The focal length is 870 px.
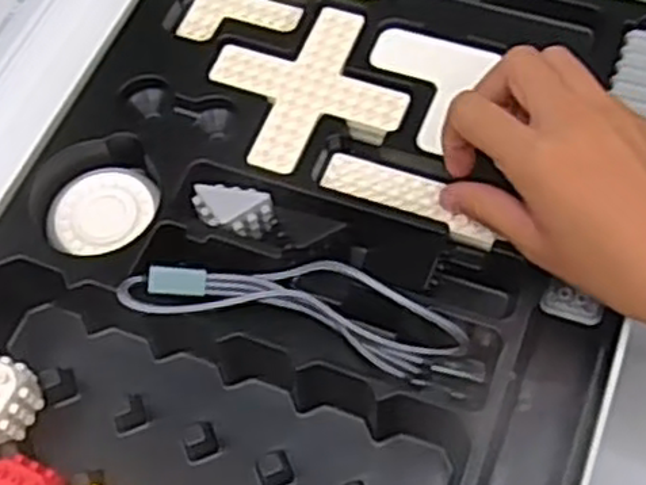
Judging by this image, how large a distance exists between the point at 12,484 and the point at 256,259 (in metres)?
0.142

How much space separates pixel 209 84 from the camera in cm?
45.1

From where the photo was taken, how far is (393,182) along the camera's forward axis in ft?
1.413

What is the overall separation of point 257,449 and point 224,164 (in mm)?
138

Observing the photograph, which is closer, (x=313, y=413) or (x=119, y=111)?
(x=313, y=413)

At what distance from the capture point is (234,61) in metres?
0.456

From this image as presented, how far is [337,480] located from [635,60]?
25.3 cm

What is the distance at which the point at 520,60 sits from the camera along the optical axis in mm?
382

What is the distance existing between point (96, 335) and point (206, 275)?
7.0 centimetres

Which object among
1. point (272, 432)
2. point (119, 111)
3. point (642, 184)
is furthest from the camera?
point (119, 111)

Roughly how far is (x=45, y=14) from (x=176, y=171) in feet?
0.588

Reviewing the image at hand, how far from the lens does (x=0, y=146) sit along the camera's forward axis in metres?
0.500

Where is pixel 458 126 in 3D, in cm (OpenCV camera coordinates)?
(5.8, -5.0, 37.5)

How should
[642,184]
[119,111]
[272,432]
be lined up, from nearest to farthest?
[642,184], [272,432], [119,111]

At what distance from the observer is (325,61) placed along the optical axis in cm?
45.3

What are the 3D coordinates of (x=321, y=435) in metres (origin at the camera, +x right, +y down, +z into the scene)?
(-0.001, 0.088, 0.399)

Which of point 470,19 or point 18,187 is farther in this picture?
point 470,19

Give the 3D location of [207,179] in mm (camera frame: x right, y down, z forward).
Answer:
(-57, -31, 428)

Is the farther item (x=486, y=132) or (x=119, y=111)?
(x=119, y=111)

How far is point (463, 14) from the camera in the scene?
1.555 feet

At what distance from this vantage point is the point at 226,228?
1.369ft

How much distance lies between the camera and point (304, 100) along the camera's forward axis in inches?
17.41

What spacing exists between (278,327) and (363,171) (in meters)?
0.091
